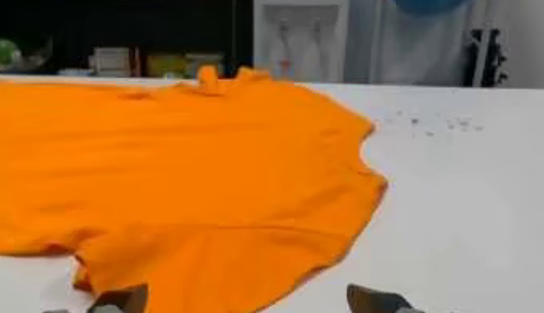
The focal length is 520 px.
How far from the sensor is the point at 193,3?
6.730 ft

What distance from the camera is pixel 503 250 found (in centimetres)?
39.1

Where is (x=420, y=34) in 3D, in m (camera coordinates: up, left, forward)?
(0.464, -0.558, 2.052)

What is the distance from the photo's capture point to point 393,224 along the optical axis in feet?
1.376

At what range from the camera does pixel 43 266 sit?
35.2 centimetres

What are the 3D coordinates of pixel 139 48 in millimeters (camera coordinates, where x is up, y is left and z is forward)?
(443, 548, 2107)

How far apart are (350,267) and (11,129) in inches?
17.03

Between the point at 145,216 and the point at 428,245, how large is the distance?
0.716 ft

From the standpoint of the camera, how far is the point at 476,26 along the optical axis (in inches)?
77.94

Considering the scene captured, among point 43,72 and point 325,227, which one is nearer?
point 325,227

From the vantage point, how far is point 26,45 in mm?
2171

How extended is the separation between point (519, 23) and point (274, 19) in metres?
0.946

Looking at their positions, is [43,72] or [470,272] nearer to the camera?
[470,272]

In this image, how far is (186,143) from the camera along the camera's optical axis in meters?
0.557

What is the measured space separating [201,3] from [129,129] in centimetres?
156.7

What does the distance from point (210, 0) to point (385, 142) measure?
162.1 cm

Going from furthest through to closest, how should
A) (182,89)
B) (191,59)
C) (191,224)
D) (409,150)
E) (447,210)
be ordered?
(191,59)
(182,89)
(409,150)
(447,210)
(191,224)

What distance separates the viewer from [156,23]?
6.872 ft

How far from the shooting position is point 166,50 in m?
2.131

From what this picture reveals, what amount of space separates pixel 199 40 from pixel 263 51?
1.509 feet

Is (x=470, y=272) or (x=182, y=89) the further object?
(x=182, y=89)

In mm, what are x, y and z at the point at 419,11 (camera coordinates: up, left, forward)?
(458, -461, 1713)

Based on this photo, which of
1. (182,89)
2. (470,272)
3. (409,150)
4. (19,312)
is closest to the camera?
(19,312)
